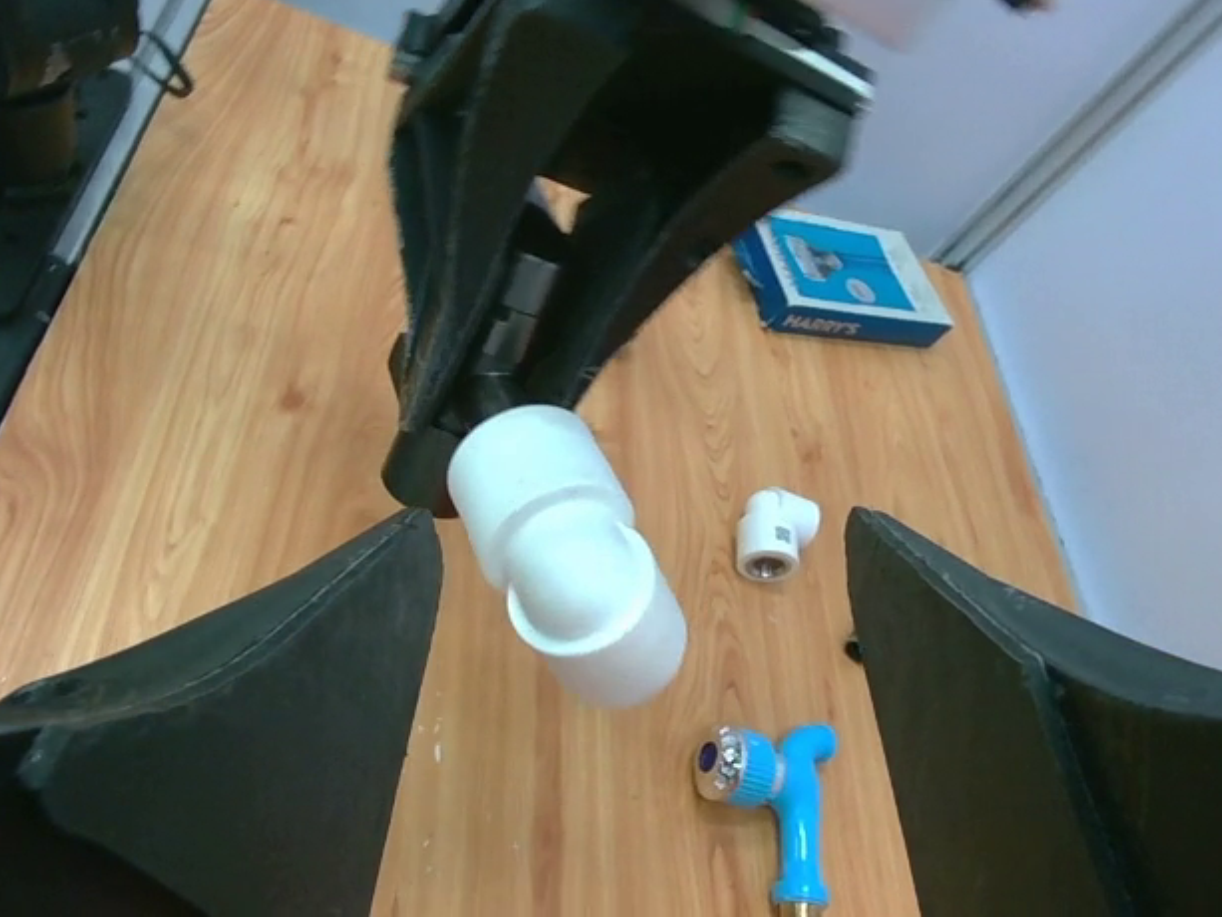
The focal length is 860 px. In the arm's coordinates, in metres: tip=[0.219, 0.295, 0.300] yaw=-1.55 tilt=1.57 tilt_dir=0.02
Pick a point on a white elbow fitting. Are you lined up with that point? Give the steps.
White elbow fitting: pixel (539, 497)
Where the gripper would land if it went straight down: (531, 626)
Error right in the picture ~ -0.004 m
Error up in the picture ~ 0.025 m
Picture right, in the arm's axes = (cos(yaw), sin(yaw)) = (cos(-1.55), sin(-1.55)) = (0.021, -1.000)
Picture up, in the arm's axes = (-sin(yaw), cos(yaw)) = (1.000, 0.021)
Move = error right * picture right + error up * picture up = -0.004 * (0.021, -1.000) + 0.025 * (1.000, 0.021) = (0.025, 0.005) m
Goal = tip + move = (0.219, 0.295) + (0.025, 0.005) = (0.244, 0.300) m
Distance to move = sqrt(0.025**2 + 0.005**2) = 0.025 m
Lined up (within 0.02 m)? 0.025 >= 0.02, so no
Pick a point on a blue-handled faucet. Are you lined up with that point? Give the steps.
Blue-handled faucet: pixel (756, 772)
Where the gripper would land if it went straight down: (531, 626)
Error right in the picture ~ 0.196 m
Error up in the picture ~ 0.058 m (measured parallel to the ground, though from here the point appears below the landing spot)
Picture right, in the arm's axes = (cos(yaw), sin(yaw)) = (cos(-1.55), sin(-1.55)) = (0.021, -1.000)
Picture up, in the arm's axes = (-sin(yaw), cos(yaw)) = (1.000, 0.021)
Move = error right * picture right + error up * picture up = 0.196 * (0.021, -1.000) + 0.058 * (1.000, 0.021) = (0.062, -0.195) m
Goal = tip + move = (0.219, 0.295) + (0.062, -0.195) = (0.281, 0.100) m
Distance to move = sqrt(0.062**2 + (-0.195)**2) = 0.205 m
Lined up (within 0.02 m)? 0.205 >= 0.02, so no
